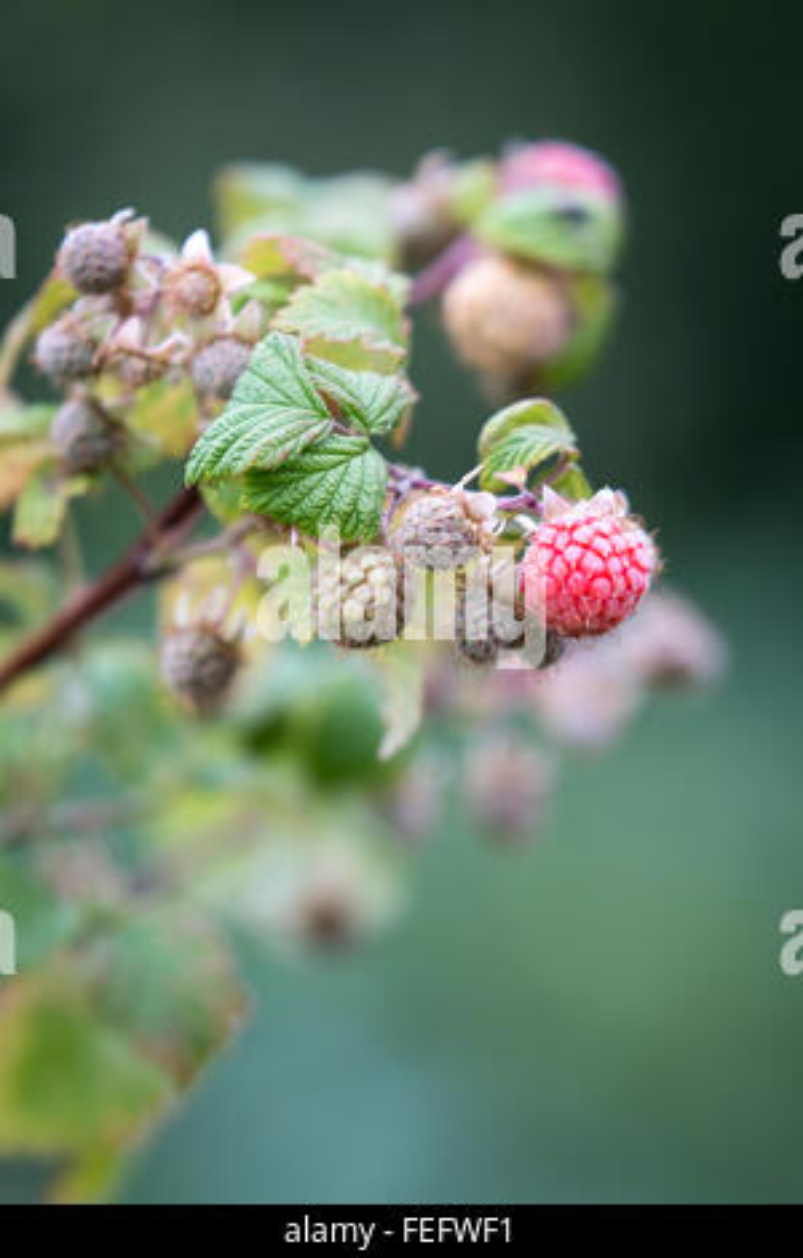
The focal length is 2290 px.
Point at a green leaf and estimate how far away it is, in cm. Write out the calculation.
Location: (263, 416)
Opposite edges: (194, 483), (303, 365)
Span in the image = sqrt((303 - 194)^2 + (483 - 365)^2) = 161 px
True span: about 1.9 cm
Distance from the camera = focal length * true span / span in the image = 2290 * 1.9 / 161 = 27.0 cm
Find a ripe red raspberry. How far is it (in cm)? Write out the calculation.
Location: (587, 566)
Opposite edges: (566, 635), (608, 491)
Span in the image = sqrt((608 - 566)^2 + (635 - 491)^2) = 150 px
True span: about 1.7 cm
Distance from the camera = focal length * true span / span in the image = 2290 * 1.7 / 150 = 26.0 cm
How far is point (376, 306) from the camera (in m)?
0.30
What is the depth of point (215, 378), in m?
0.28
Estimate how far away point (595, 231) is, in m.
0.39
